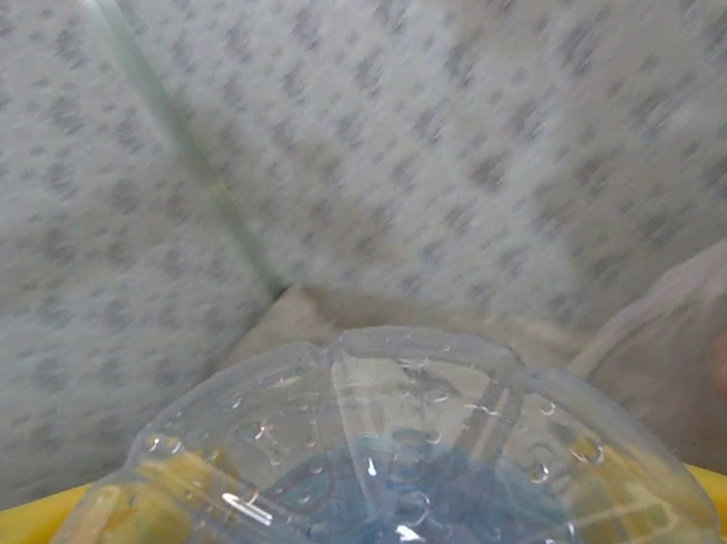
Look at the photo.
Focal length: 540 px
Q1. Need to know if the point at (27, 209) is further from the camera than the point at (562, 123). Return a boolean.
A1. true

Q2. Compare the depth of the point at (229, 213) and the point at (202, 10). Which is farther?
A2. the point at (229, 213)

Q3. For this photo, is the point at (101, 197) or the point at (200, 346) closer to the camera?
A3. the point at (101, 197)

Q4. Give me the range from the camera to the point at (720, 453). In mm, please.
A4. 307 millimetres

Q5. Estimate the real-world distance between the point at (229, 213) and the point at (720, 453). In mm, please.
A5. 786 millimetres

